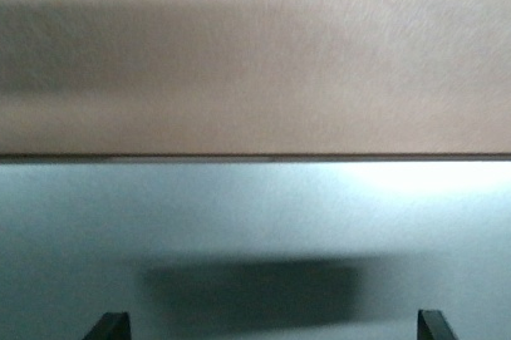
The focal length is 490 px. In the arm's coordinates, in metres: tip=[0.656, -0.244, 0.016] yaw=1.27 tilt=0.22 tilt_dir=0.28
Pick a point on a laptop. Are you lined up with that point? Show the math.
Laptop: at (273, 279)
Going straight down, the gripper lands at: (273, 297)
Offset right in the image ≈ 0.001 m
Offset up in the image ≈ 0.008 m
Image right, in the arm's axes = (cos(yaw), sin(yaw)) = (cos(1.27), sin(1.27)) = (0.296, 0.955)
Image up, in the arm's axes = (-sin(yaw), cos(yaw)) = (-0.955, 0.296)
Move = offset right · image right + offset up · image up = 0.001 · (0.296, 0.955) + 0.008 · (-0.955, 0.296) = (-0.007, 0.003) m
Target = tip + move = (0.656, -0.244) + (-0.007, 0.003) = (0.649, -0.241) m
Length of the move = √((-0.007)² + 0.003²) = 0.008 m
Lined up (within 0.02 m)? 0.008 < 0.02, so yes
